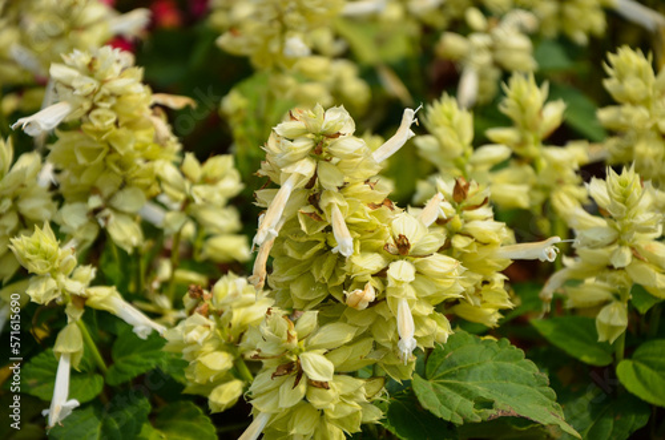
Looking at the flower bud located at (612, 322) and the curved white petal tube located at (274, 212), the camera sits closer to the curved white petal tube.
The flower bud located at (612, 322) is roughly 0.4in across.
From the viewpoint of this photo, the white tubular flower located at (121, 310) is 15.9in away.
